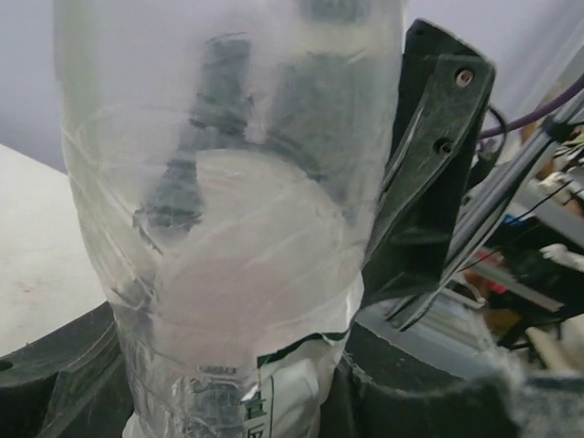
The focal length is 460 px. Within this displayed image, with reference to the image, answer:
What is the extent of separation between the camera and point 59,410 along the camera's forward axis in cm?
6.0

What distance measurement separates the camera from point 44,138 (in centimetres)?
75.1

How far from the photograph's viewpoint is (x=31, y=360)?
72mm

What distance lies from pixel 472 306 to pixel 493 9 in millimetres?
655

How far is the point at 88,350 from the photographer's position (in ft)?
0.262

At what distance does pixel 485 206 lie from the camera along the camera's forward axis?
72.0cm

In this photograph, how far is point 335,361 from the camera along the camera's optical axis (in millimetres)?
81

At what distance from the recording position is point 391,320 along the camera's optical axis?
33.38 inches

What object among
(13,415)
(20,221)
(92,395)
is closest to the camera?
(13,415)

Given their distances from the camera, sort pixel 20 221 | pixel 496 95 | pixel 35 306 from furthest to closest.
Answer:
1. pixel 496 95
2. pixel 20 221
3. pixel 35 306

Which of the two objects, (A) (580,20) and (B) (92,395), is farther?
(A) (580,20)

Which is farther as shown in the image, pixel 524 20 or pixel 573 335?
pixel 573 335

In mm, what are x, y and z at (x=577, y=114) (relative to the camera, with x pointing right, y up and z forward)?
(381, 140, 661)

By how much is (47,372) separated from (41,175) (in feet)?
2.392

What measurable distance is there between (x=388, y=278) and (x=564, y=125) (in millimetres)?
590

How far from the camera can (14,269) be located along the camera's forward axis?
526 mm

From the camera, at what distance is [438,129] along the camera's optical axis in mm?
197

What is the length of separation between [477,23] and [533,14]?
78mm

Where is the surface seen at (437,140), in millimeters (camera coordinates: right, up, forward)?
(59, 32, 196)

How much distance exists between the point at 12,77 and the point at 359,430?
0.836 meters

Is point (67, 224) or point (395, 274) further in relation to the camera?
point (67, 224)

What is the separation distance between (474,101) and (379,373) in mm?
156

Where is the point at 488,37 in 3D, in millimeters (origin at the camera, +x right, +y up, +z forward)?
(289, 269, 720)
